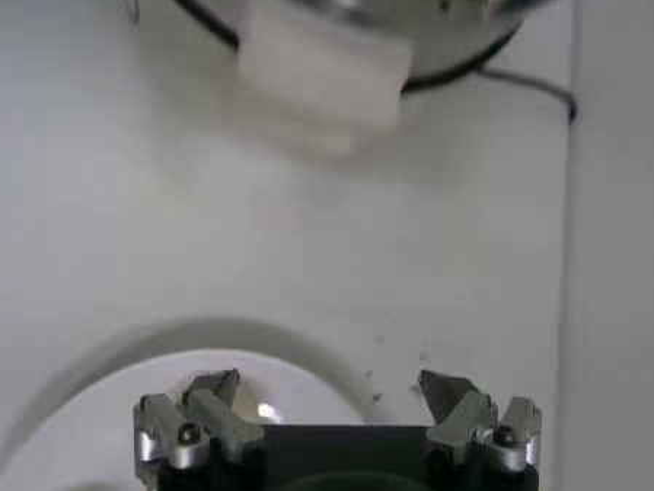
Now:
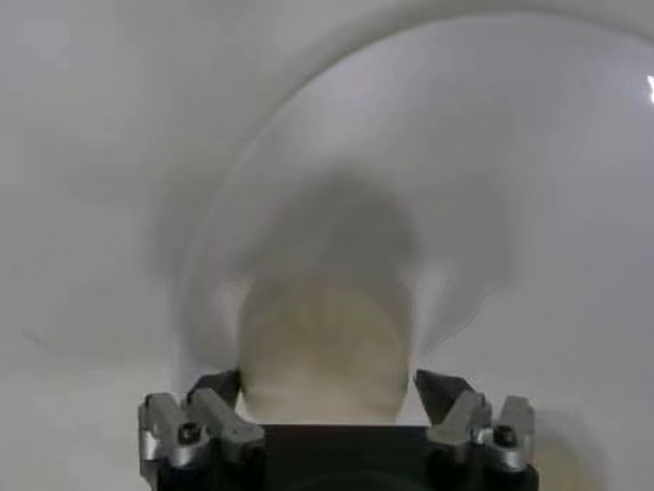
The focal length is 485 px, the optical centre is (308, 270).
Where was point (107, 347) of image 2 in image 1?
out of view
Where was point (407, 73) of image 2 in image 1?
[169, 372]
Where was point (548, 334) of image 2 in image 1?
out of view
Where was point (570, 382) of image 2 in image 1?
out of view
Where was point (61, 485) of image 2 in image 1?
out of view
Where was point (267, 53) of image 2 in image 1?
[83, 337]
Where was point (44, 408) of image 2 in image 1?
out of view
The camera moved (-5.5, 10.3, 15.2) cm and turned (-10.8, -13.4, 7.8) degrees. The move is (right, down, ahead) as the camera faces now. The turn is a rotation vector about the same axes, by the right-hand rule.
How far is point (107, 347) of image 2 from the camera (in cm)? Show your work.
Match in image 1: out of view, so can't triangulate
Estimated depth ~ 24.2 cm
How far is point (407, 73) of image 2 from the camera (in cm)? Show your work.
Match in image 1: (169, 372)
Lens distortion: small
Corrected for the turn = (169, 372) rotated by (10.8, 13.4, -7.8) degrees = (296, 286)
Disparity in y = 286 - 73 = 213 px
Pixels from centre = 286 - 270 = 16 px
Depth = (focal length * move down - pixels from centre * move ahead) / disparity = (485 * 10.3 - 16 * 15.2) / 213 = (4995.5 - 243.2) / 213 = 4752.3 / 213 = 22.3 cm
